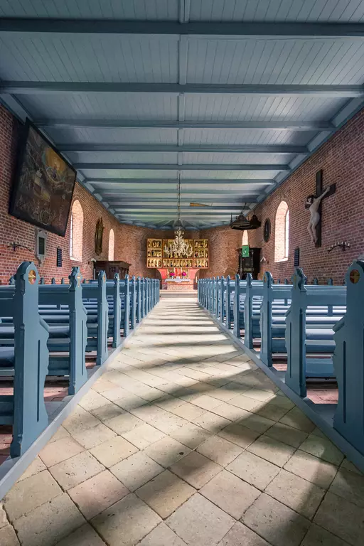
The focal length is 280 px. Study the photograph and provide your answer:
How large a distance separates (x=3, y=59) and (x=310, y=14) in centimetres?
469

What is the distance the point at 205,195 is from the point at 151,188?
2479 millimetres

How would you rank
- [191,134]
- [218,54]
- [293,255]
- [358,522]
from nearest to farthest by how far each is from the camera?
[358,522]
[218,54]
[191,134]
[293,255]

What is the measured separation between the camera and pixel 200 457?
1.46 m

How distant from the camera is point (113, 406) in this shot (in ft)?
6.71

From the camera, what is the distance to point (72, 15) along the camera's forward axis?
12.9ft

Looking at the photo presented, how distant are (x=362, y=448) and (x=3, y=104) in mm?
7243

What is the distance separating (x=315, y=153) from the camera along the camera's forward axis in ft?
24.6

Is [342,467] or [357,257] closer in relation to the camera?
[342,467]

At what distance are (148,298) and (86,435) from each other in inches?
223

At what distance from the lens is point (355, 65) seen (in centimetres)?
471

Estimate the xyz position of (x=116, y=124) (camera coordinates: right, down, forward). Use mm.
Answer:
(-1514, -3428, 6516)

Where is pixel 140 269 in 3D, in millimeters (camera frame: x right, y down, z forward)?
(-2734, -257, 18609)

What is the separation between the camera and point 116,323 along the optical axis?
348 centimetres

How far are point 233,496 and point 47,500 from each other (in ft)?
2.54

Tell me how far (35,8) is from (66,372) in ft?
15.5

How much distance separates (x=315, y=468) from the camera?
1374mm

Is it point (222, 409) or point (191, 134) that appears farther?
point (191, 134)

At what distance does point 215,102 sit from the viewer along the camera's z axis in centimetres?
584

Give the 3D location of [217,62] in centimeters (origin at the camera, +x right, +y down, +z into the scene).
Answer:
(58, -348, 468)

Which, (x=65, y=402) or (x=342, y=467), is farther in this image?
(x=65, y=402)

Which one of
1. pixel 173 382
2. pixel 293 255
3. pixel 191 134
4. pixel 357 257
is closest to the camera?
pixel 173 382

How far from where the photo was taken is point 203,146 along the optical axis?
7.82 metres
